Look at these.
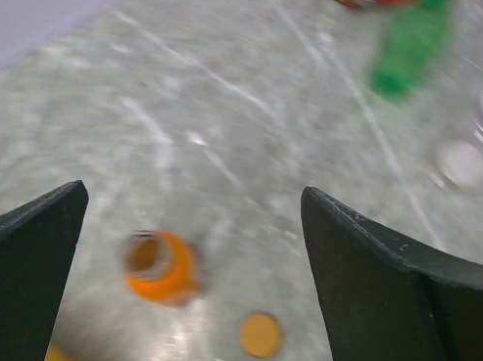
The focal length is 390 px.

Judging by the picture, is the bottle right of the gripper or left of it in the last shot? left
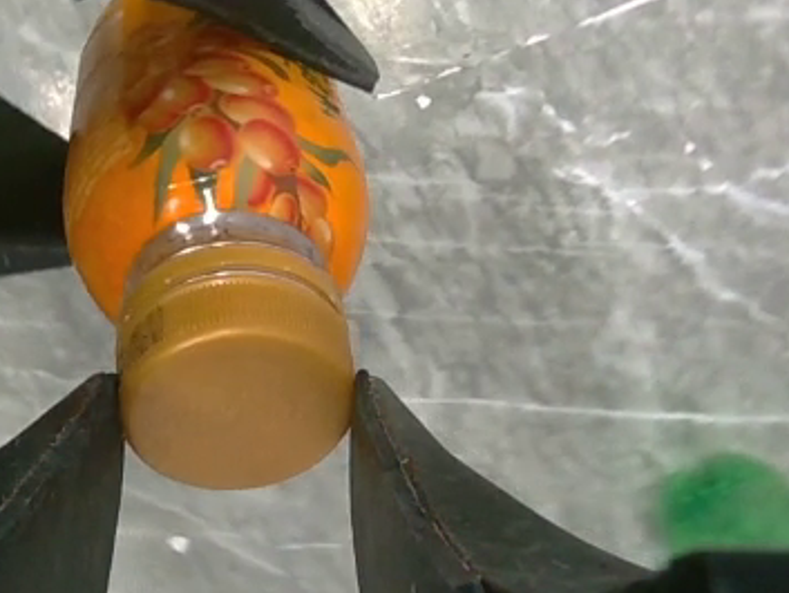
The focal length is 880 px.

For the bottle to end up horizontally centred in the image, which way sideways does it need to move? right
